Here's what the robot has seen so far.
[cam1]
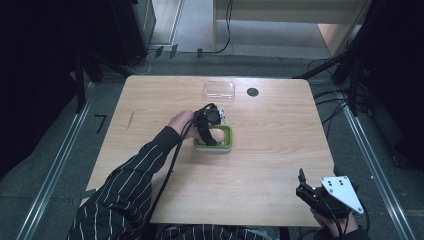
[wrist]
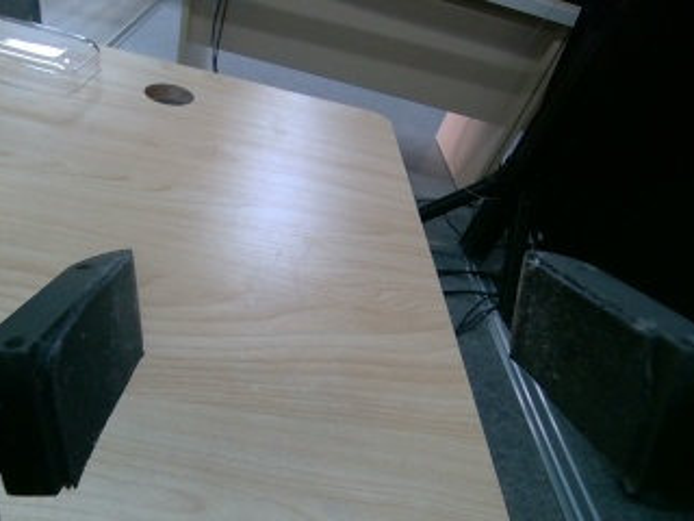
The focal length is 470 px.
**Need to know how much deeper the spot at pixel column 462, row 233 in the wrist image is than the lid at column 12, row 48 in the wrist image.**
Approximately 101.3cm

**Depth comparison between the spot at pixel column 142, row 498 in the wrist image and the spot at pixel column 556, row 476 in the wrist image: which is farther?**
The spot at pixel column 556, row 476 in the wrist image

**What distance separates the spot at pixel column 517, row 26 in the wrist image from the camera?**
Approximately 119.0cm

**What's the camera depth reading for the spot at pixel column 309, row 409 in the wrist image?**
Approximately 23.8cm

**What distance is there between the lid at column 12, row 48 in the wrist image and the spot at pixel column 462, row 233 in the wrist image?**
Approximately 119.9cm

